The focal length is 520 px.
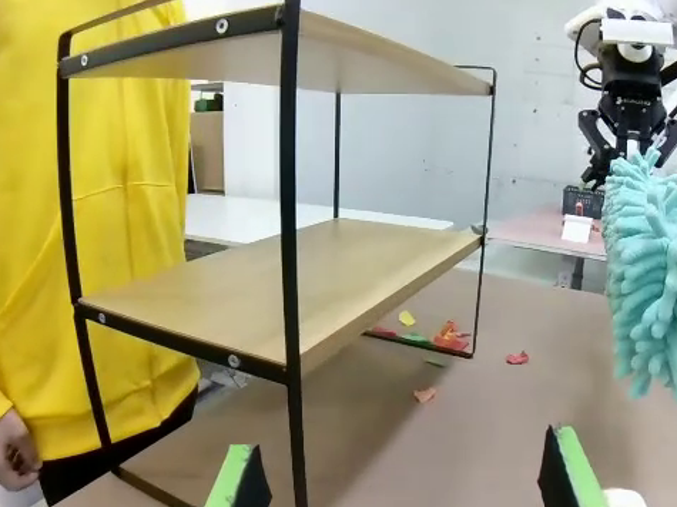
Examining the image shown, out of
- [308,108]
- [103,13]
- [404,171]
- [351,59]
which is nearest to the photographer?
[351,59]

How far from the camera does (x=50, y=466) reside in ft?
1.918

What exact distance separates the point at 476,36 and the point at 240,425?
337.9cm

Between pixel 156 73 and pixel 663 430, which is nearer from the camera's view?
pixel 156 73

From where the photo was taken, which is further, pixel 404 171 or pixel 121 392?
pixel 404 171

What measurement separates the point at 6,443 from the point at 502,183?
3.357m

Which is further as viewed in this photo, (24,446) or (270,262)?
(24,446)

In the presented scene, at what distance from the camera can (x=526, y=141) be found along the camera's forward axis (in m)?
3.261

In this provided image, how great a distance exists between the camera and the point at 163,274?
1.391 ft

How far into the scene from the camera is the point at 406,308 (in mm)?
806

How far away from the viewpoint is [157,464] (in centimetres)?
41.5

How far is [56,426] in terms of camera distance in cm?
55.4

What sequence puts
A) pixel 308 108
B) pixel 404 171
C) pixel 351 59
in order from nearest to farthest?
1. pixel 351 59
2. pixel 308 108
3. pixel 404 171

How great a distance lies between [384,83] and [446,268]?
0.670ft

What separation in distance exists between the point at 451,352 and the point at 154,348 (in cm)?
39.3

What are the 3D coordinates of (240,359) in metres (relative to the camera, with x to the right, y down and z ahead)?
(-0.056, 0.059, 0.282)

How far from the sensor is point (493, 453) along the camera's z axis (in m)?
0.440

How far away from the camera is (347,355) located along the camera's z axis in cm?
64.7

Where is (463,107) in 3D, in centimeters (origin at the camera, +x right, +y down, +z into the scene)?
(85.3, -101.7, 340.0)

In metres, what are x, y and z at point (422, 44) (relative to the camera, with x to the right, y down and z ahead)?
(0.540, -1.389, 3.203)

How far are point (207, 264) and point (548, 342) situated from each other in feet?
1.599

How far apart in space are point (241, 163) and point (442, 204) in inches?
72.75

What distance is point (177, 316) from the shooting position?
1.085 ft
